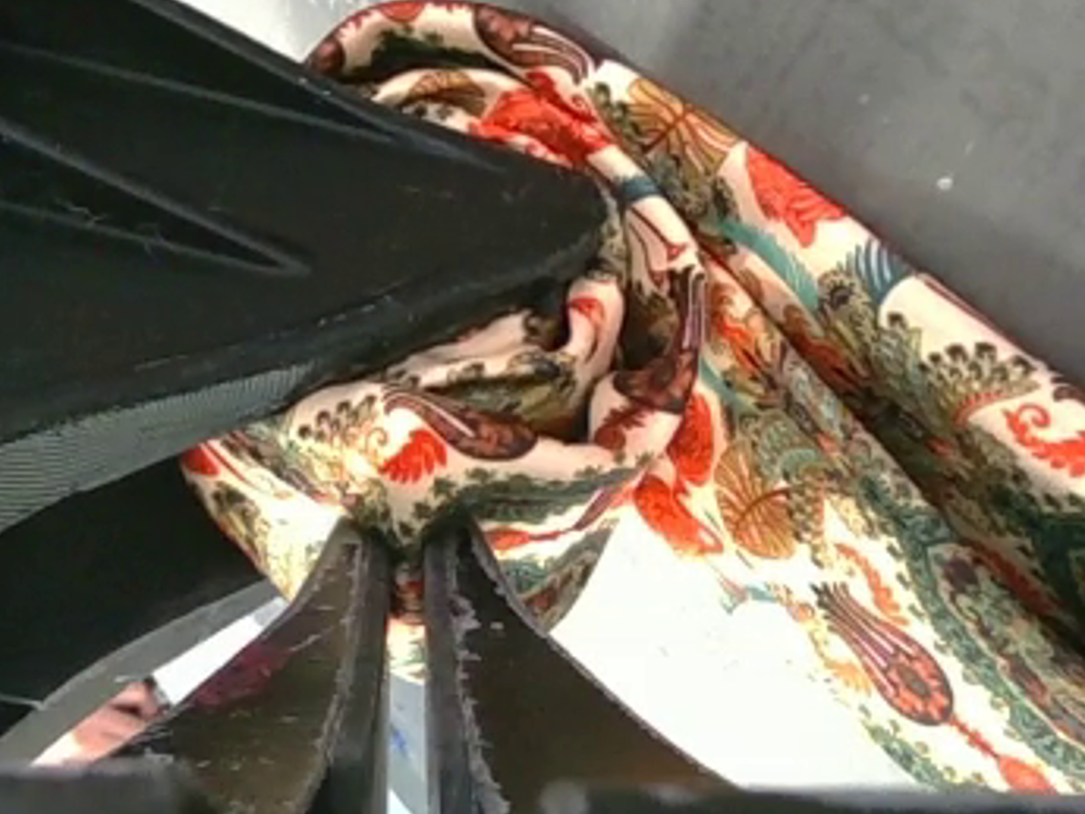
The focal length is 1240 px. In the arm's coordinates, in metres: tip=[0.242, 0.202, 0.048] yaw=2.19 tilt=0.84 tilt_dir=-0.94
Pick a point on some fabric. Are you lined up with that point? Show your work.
Fabric: at (1036, 605)
Where the gripper would land, going straight down: (633, 368)
Error right in the image ~ 0.056 m
Error up in the image ~ 0.022 m, after correcting for the viewing angle (in raw pixels, the point is below the landing spot)
Image right, in the arm's axes = (cos(yaw), sin(yaw)) = (cos(2.19), sin(2.19)) = (-0.580, 0.814)
Image up, in the arm's axes = (-sin(yaw), cos(yaw)) = (-0.814, -0.580)
Move = error right * image right + error up * image up = 0.056 * (-0.580, 0.814) + 0.022 * (-0.814, -0.580) = (-0.050, 0.033) m
Goal = tip + move = (0.242, 0.202) + (-0.050, 0.033) = (0.192, 0.235) m
Length of the move = sqrt((-0.050)**2 + 0.033**2) = 0.060 m
Lined up (within 0.02 m)? 0.060 >= 0.02, so no
